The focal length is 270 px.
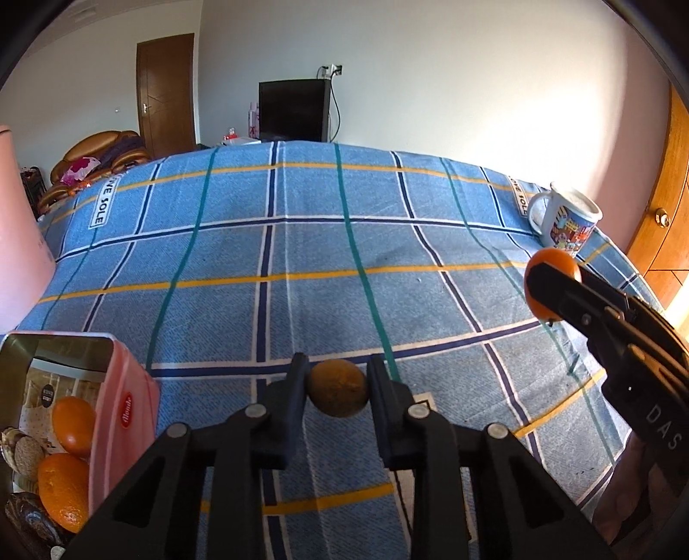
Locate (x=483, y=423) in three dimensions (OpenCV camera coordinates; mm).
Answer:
(83, 83, 125)

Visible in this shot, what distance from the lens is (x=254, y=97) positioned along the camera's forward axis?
191.8 cm

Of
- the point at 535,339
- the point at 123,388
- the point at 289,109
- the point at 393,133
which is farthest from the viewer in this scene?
the point at 289,109

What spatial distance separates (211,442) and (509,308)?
0.775 feet

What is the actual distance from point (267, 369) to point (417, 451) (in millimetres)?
101

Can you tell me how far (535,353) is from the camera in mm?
164

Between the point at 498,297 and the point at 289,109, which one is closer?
the point at 498,297

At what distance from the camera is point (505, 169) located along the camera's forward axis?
921 mm

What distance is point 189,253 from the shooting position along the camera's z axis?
0.698ft

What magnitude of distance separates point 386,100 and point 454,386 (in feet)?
4.703

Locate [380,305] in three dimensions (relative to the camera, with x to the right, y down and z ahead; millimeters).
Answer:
(26, 19, 190)

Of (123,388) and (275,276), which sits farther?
(275,276)

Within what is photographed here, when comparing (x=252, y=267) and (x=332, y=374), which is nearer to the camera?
(x=332, y=374)

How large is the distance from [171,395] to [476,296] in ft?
0.788

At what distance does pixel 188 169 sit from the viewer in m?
0.258

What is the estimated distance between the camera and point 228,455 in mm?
54

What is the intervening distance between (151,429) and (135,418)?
0.016 metres

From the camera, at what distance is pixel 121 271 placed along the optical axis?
7.31 inches

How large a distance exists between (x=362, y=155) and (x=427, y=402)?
0.939 ft

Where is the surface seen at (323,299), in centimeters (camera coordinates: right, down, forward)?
(-1.5, 1.4, 18.8)

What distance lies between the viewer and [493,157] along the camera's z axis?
36.67 inches

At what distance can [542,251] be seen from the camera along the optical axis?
10.9 cm

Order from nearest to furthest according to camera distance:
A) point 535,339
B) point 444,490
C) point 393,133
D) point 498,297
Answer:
point 444,490 → point 535,339 → point 498,297 → point 393,133
